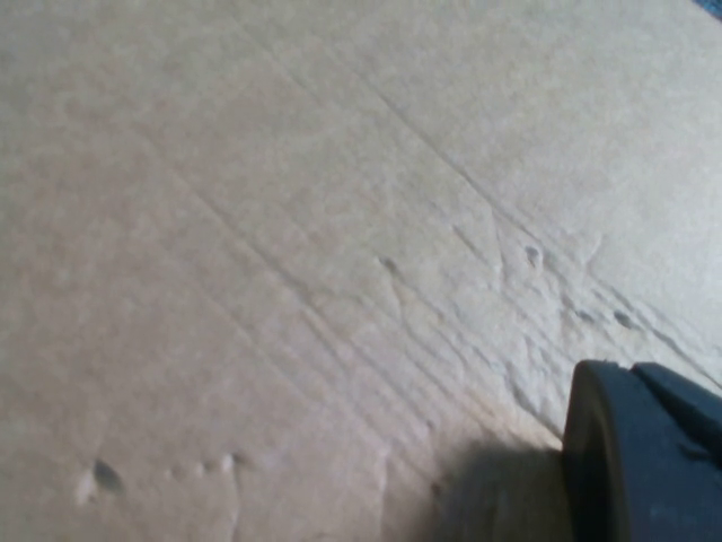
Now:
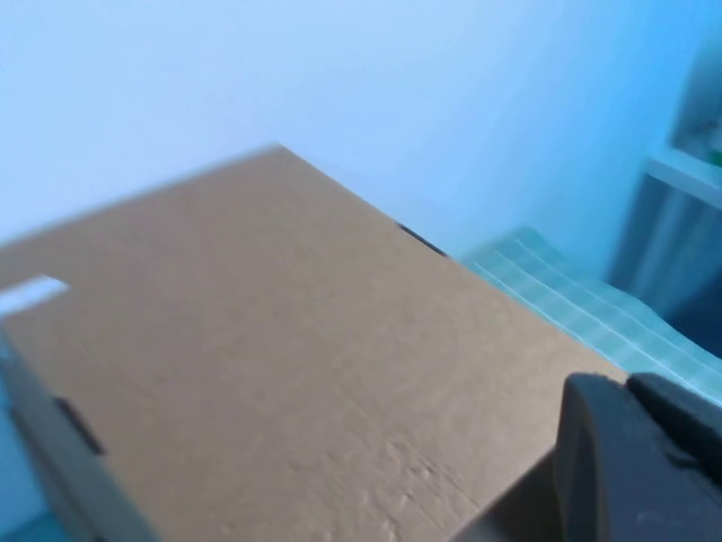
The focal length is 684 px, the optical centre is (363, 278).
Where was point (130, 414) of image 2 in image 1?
out of view
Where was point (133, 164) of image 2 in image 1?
out of view
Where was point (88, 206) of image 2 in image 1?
out of view
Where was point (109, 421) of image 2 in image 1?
out of view
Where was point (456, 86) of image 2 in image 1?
out of view
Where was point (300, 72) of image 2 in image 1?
out of view
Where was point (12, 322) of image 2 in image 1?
out of view
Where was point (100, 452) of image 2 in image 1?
out of view
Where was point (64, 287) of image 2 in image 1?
out of view
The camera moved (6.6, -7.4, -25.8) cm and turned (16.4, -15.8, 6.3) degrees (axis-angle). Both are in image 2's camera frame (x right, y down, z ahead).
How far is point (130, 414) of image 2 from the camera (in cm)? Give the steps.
Match in image 1: out of view, so can't triangulate
Depth ≈ 40.8 cm
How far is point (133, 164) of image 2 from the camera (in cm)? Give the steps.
Match in image 1: out of view, so can't triangulate
Depth ≈ 54.5 cm
